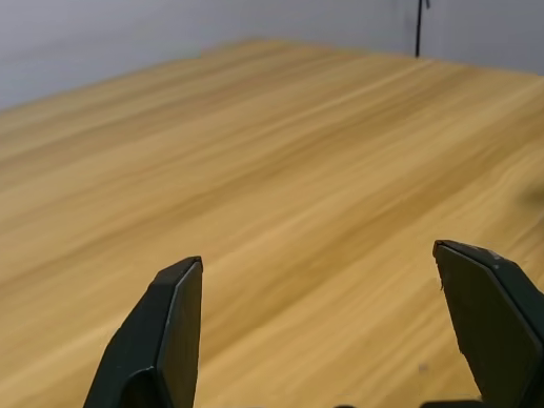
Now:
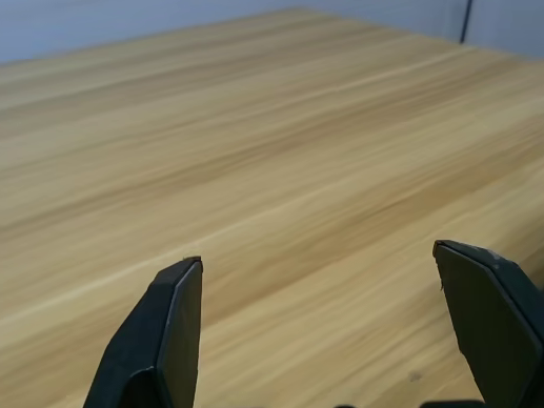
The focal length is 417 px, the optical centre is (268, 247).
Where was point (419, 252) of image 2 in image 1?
[410, 257]
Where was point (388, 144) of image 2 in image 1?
[367, 159]
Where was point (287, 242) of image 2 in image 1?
[287, 261]
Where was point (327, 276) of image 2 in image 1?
[329, 288]
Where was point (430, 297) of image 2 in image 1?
[427, 297]
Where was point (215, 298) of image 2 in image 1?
[226, 321]
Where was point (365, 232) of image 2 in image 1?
[358, 244]
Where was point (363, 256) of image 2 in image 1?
[359, 266]
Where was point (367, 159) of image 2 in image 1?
[349, 175]
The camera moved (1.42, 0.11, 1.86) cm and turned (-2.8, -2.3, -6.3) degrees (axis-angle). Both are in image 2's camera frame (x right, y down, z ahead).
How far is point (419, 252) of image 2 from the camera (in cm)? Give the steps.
Match in image 1: (410, 257)
Lens distortion: small
Corrected for the turn = (410, 257) rotated by (2.8, 2.3, 6.3) degrees = (428, 253)
Shift in x = 428 - 419 = 9 px, too small to triangulate
Depth by eye ≈ 32.7 cm
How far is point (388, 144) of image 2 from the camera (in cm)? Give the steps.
Match in image 1: (367, 159)
Lens distortion: small
Corrected for the turn = (367, 159) rotated by (2.8, 2.3, 6.3) degrees = (396, 149)
Shift in x = 396 - 388 = 8 px, too small to triangulate
Depth by eye ≈ 45.9 cm
